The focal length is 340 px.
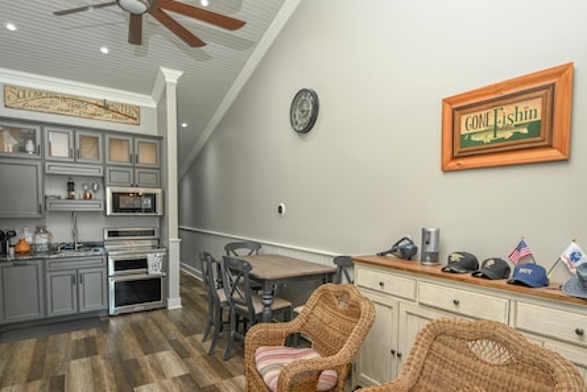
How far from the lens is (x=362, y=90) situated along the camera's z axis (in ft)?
10.4

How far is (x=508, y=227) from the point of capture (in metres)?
2.01

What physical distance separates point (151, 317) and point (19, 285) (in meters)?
1.47

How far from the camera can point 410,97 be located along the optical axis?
106 inches

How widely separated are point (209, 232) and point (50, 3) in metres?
3.91

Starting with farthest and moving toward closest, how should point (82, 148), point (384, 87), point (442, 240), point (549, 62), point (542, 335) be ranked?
1. point (82, 148)
2. point (384, 87)
3. point (442, 240)
4. point (549, 62)
5. point (542, 335)

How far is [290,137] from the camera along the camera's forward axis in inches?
165

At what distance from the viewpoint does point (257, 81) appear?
4.94m

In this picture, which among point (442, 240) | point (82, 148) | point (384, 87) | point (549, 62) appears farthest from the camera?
point (82, 148)

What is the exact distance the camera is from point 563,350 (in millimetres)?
1418

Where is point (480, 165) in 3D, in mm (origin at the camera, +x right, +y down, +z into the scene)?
(1224, -186, 2154)

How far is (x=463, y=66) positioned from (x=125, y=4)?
8.17 feet

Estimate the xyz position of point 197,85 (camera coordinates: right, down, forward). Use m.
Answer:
(-1.44, -1.65, 5.38)

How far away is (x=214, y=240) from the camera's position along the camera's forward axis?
6.23 metres

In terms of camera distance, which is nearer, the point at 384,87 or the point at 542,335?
the point at 542,335

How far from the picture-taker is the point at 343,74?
3414 millimetres

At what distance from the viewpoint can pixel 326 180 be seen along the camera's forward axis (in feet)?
11.7

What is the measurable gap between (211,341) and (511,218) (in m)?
3.07

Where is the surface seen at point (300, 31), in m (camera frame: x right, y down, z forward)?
(0.09, -1.89, 4.12)

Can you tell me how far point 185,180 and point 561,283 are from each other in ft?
25.1

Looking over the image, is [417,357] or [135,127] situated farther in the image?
[135,127]

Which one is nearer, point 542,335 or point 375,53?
point 542,335

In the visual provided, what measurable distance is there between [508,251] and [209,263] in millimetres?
2590
